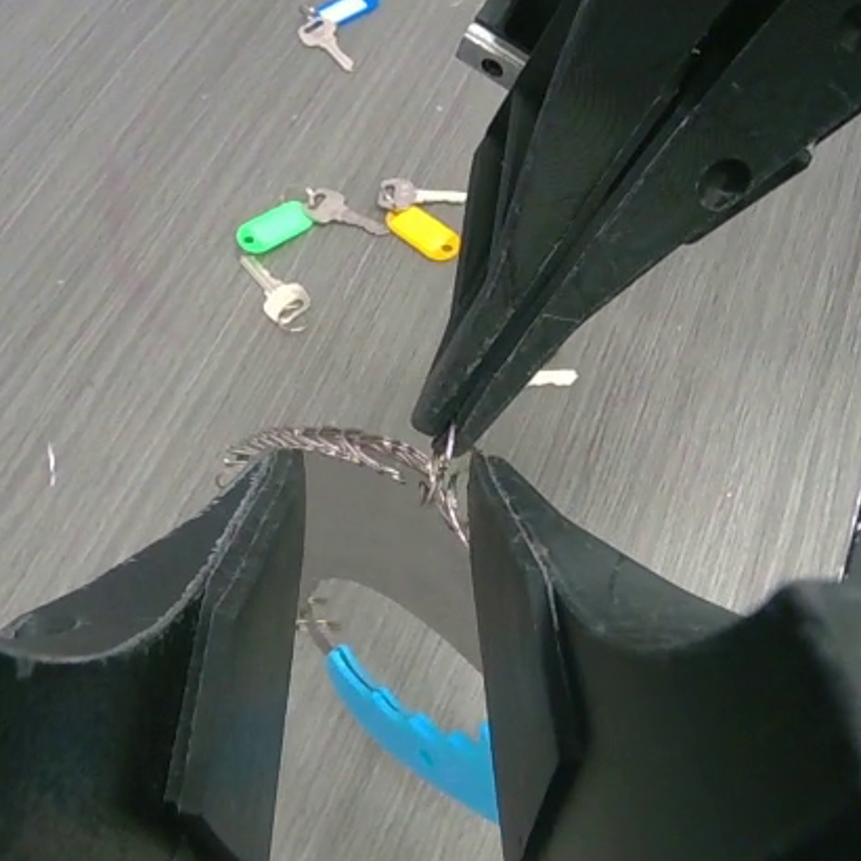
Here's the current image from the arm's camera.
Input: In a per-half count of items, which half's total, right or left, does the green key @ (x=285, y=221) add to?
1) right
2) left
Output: 2
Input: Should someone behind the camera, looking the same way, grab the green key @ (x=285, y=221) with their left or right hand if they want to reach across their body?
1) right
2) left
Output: 1
